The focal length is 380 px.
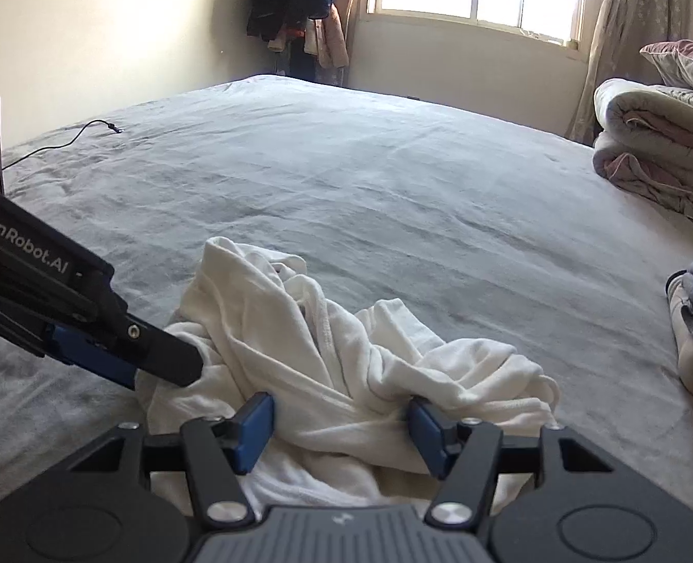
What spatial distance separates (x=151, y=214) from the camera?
381 millimetres

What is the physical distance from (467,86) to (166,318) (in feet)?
8.024

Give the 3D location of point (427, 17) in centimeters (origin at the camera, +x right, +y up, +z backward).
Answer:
(53.0, 172.5, -202.5)

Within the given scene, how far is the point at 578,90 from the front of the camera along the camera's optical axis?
1791mm

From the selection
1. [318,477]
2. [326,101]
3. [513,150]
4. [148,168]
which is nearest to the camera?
[318,477]

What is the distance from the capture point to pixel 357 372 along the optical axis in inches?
6.04

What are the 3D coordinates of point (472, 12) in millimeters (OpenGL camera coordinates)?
(818, 1771, -1954)

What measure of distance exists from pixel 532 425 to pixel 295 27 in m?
2.575

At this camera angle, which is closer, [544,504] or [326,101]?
[544,504]

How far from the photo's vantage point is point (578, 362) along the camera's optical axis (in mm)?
240

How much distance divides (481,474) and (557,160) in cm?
95.1

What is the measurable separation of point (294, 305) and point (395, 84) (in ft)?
8.451

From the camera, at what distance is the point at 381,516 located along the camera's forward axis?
0.175 ft

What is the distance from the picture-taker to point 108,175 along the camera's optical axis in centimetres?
49.0

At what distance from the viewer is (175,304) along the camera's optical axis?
0.259 metres

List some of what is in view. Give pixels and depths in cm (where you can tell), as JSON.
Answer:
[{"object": "crumpled white garment", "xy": [337, 348], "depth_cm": 16.6}, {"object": "rolled duvet", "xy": [666, 142]}, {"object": "cable", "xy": [66, 145]}]

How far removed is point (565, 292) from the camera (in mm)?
314

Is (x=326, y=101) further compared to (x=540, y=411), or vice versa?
(x=326, y=101)
